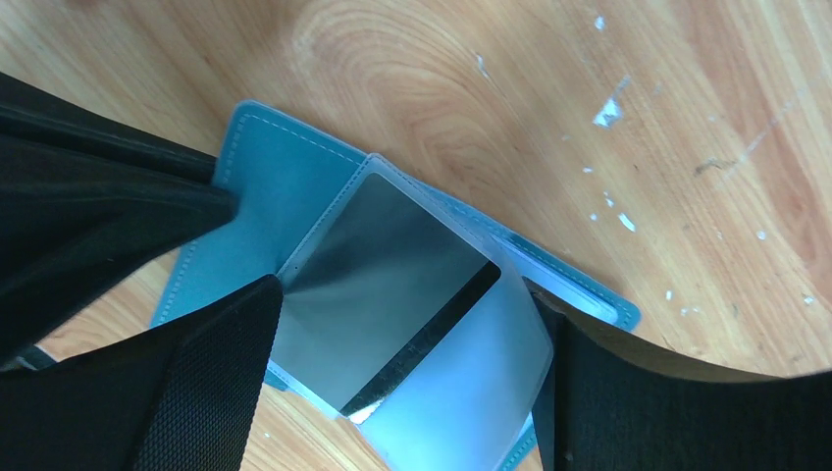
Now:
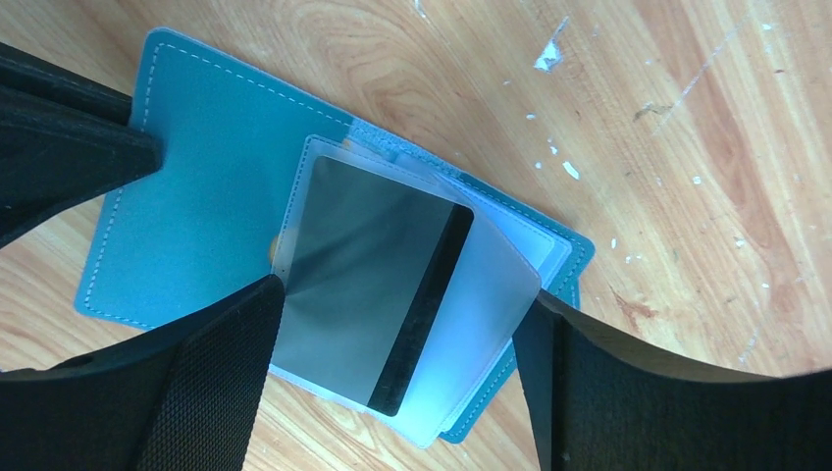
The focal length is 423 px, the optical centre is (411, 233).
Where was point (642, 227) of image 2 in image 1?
[699, 280]
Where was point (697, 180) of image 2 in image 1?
[761, 235]
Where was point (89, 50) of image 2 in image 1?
[182, 107]
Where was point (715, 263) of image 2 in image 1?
[780, 319]
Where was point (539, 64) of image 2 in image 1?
[598, 120]
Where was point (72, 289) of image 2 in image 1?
[150, 317]
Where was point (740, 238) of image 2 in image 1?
[808, 295]
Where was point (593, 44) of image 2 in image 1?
[654, 101]
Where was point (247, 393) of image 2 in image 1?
on the gripper
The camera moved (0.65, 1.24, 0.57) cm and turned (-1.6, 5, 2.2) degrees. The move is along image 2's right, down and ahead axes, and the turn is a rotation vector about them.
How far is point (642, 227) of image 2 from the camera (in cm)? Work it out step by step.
In image 1: (699, 280)
Lens distortion: small
Corrected for the turn = (699, 280) rotated by (1.6, -5, -2.2) degrees = (649, 256)
Disparity in y = 256 - 227 = 29 px
Pixels from centre = 256 - 233 = 23 px
Depth = (focal length * move down - pixels from centre * move ahead) / disparity = (423 * 1.24 - 23 * 0.57) / 29 = (524.52 - 13.11) / 29 = 511.41 / 29 = 17.6 cm
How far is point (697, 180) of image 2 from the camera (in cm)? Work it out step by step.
In image 1: (761, 235)
Lens distortion: small
Corrected for the turn = (761, 235) rotated by (1.6, -5, -2.2) degrees = (703, 212)
Disparity in y = 212 - 180 = 32 px
Pixels from centre = 212 - 233 = -21 px
Depth = (focal length * move down - pixels from centre * move ahead) / disparity = (423 * 1.24 - (-21) * 0.57) / 32 = (524.52 - (-11.97)) / 32 = 536.49 / 32 = 16.8 cm
